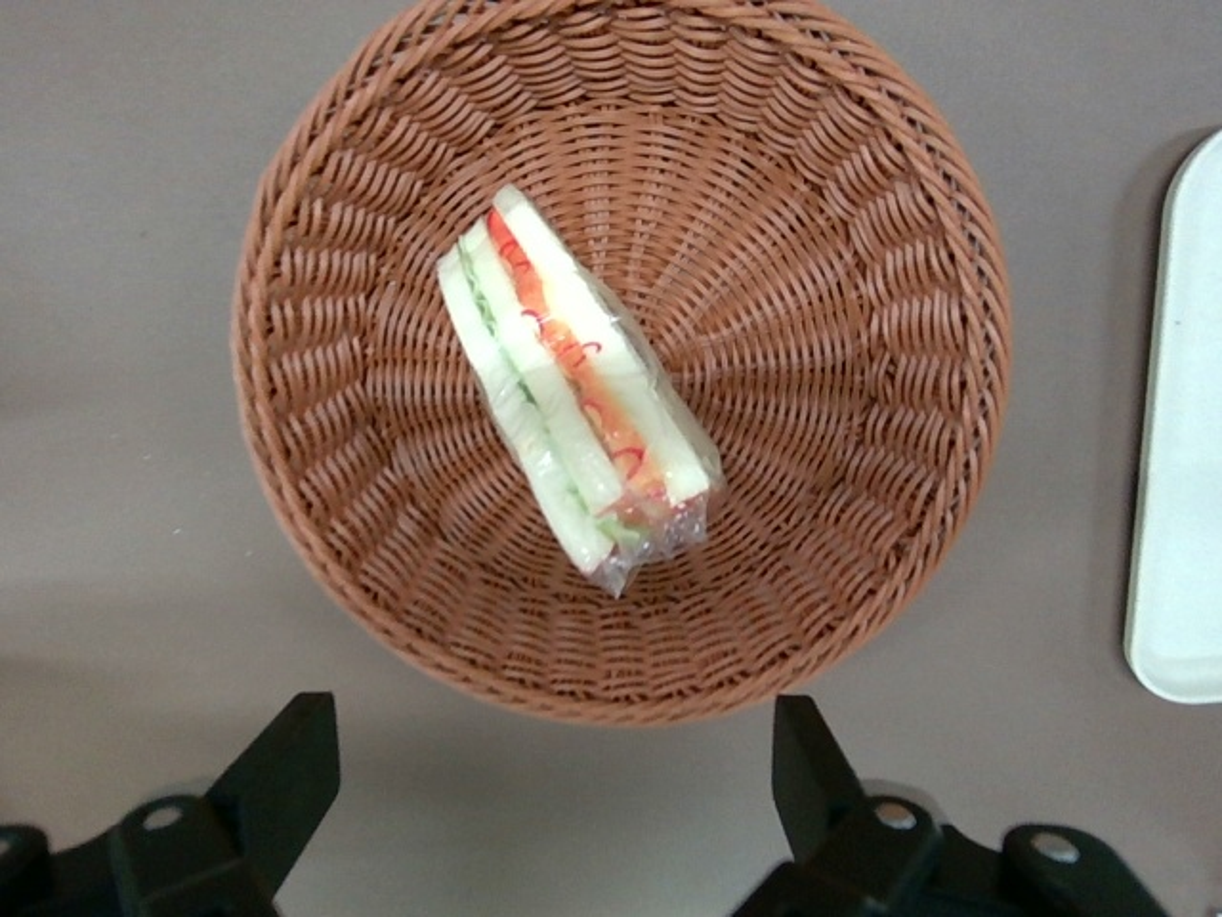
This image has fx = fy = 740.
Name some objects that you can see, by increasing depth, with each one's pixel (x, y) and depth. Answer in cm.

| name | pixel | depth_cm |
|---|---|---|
| wrapped sandwich | [621, 474] | 21.8 |
| brown wicker basket | [808, 249] | 30.1 |
| white plastic tray | [1175, 598] | 35.4 |

